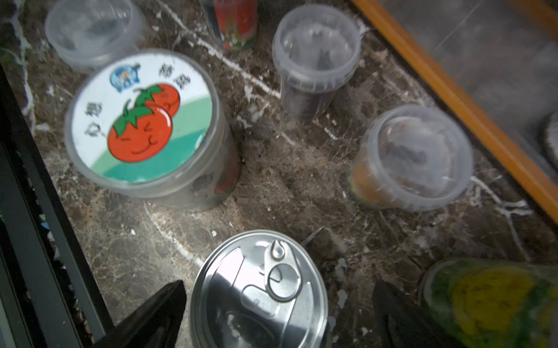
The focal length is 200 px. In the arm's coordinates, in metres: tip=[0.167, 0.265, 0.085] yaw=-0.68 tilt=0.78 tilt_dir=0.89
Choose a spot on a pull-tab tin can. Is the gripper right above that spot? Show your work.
Pull-tab tin can: pixel (260, 294)
Going straight down, the gripper lands at: (277, 285)
Gap right in the picture ≈ -0.009 m
Gap up in the picture ≈ -0.005 m
Picture right, in the arm's axes = (cos(yaw), sin(yaw)) = (cos(-0.68), sin(-0.68)) = (0.778, -0.629)
Picture up, in the arm's axes = (-sin(yaw), cos(yaw)) = (0.629, 0.778)
Move = gap right × picture right + gap up × picture up = -0.009 × (0.778, -0.629) + (-0.005) × (0.629, 0.778) = (-0.010, 0.002) m
Goal = tip + move = (0.167, 0.265) + (-0.010, 0.002) = (0.157, 0.267) m
Length of the move = √((-0.010)² + 0.002²) = 0.010 m
Lined up (within 0.02 m)? 0.010 < 0.02, so yes
